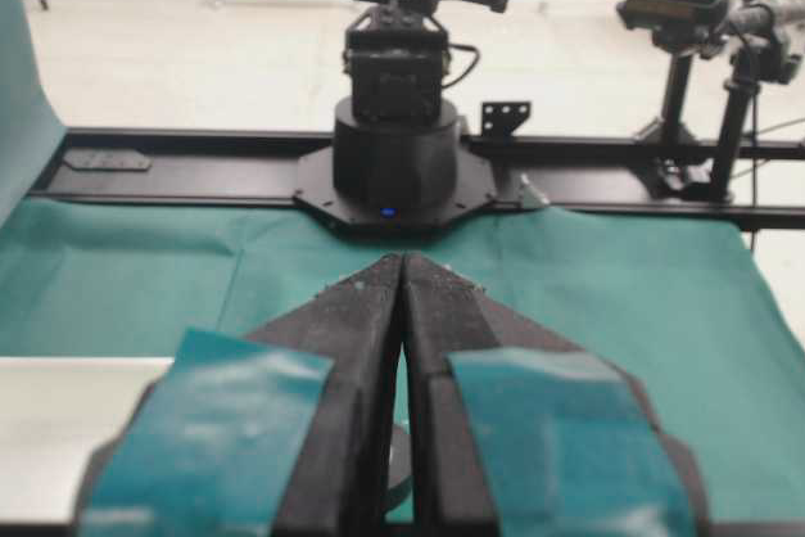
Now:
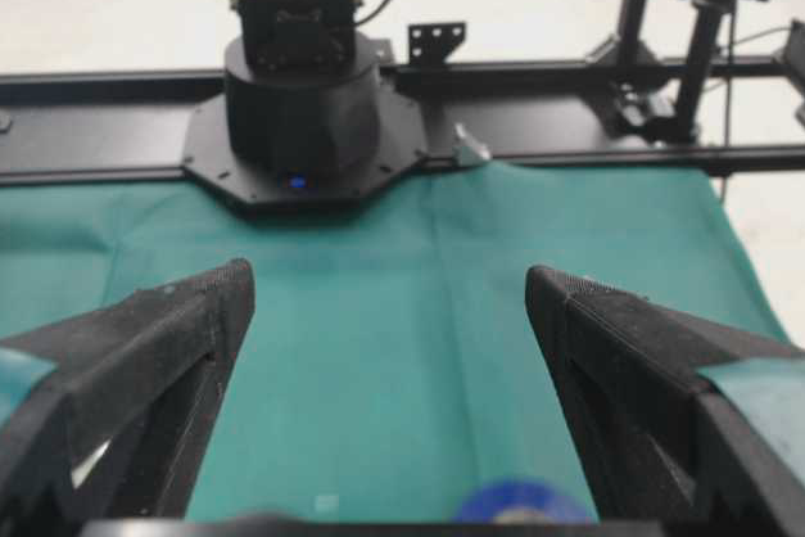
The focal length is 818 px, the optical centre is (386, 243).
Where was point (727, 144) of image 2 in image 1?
[754, 204]
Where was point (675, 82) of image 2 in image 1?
[712, 159]
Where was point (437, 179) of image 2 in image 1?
[503, 217]
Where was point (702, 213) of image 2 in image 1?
[730, 255]
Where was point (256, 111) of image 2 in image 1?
[358, 152]
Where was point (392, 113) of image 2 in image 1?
[467, 166]
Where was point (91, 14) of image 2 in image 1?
[185, 116]
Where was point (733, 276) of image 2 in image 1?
[755, 302]
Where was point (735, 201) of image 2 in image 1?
[761, 250]
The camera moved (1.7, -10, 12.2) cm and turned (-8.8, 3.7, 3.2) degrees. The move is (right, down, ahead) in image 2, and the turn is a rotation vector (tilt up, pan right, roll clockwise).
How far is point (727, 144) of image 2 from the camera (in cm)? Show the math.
In image 1: (754, 204)
Lens distortion: small
Corrected for the turn = (754, 204) rotated by (8.8, -3.7, -3.2) degrees = (693, 60)
Shift in y = 60 - 144 = -84 px
Pixels from centre = 60 - 243 = -183 px
Depth = (focal length * move down - pixels from centre * move ahead) / shift = (818 * (-10) - (-183) * 12.2) / (-84) = (-8180 - (-2232.6)) / (-84) = -5947.4 / (-84) = 70.8 cm
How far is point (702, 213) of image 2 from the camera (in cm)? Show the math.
In image 1: (730, 255)
Lens distortion: small
Corrected for the turn = (730, 255) rotated by (8.8, -3.7, -3.2) degrees = (669, 112)
Shift in y = 112 - 213 = -101 px
Pixels from centre = 112 - 243 = -131 px
Depth = (focal length * move down - pixels from centre * move ahead) / shift = (818 * (-10) - (-131) * 12.2) / (-101) = (-8180 - (-1598.2)) / (-101) = -6581.8 / (-101) = 65.2 cm
